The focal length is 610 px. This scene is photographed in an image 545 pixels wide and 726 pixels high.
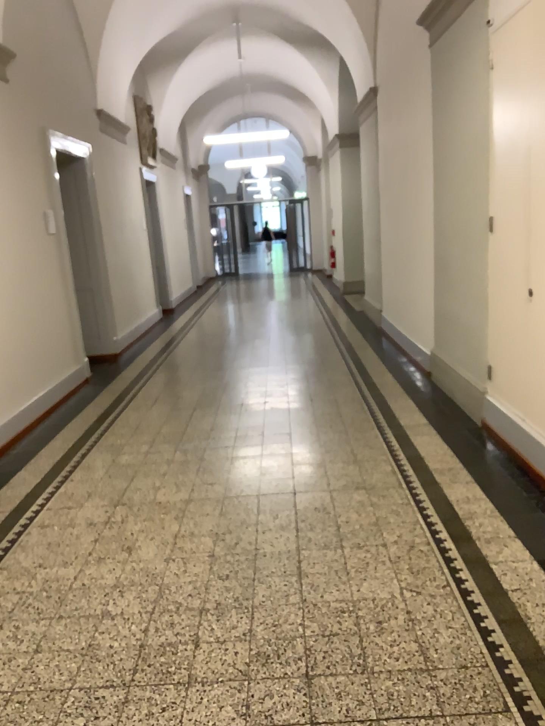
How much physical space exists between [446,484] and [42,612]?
2.12 metres

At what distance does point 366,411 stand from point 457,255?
138 cm

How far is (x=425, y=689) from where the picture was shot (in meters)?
1.95

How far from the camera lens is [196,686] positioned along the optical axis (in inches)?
80.0

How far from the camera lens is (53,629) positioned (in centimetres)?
237

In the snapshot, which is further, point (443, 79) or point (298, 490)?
point (443, 79)

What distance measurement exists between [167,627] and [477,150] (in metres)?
3.43

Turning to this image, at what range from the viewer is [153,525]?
10.3 feet

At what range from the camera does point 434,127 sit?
15.8 feet

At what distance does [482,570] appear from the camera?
2.56m

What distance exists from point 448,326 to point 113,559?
10.7ft

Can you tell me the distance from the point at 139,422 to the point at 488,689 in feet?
11.3

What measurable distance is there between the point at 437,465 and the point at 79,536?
81.0 inches

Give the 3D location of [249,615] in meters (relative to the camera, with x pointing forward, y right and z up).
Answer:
(2.37, -0.09, -0.99)

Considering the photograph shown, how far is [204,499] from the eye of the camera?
3406mm

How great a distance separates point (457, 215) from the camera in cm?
453

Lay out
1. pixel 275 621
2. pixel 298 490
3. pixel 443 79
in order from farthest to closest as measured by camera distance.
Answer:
1. pixel 443 79
2. pixel 298 490
3. pixel 275 621

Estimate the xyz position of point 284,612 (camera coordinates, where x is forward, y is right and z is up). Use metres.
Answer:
(2.37, 0.04, -0.98)

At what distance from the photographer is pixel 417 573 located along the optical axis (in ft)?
8.43

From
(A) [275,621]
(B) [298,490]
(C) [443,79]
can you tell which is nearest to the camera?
(A) [275,621]

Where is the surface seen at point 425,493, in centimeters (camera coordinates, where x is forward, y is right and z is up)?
(330, 83, -72)
